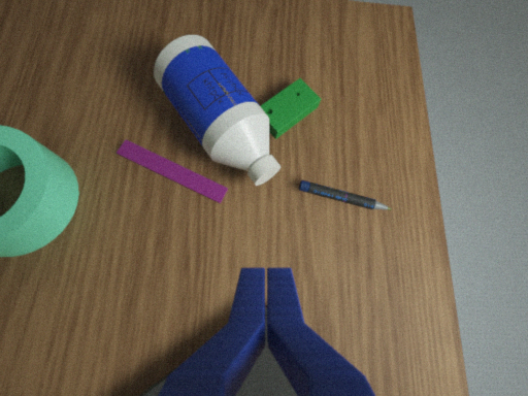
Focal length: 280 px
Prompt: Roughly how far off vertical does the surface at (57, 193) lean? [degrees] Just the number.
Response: 0

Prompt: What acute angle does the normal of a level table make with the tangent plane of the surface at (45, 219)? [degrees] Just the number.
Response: 0

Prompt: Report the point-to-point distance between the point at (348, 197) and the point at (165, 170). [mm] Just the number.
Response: 193

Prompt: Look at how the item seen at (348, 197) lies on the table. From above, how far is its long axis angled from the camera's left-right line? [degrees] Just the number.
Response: 14

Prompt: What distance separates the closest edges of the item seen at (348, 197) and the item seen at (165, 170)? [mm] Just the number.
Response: 75

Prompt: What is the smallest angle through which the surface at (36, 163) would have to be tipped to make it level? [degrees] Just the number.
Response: 0

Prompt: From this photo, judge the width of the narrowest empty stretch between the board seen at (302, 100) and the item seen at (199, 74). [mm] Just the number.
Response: 9

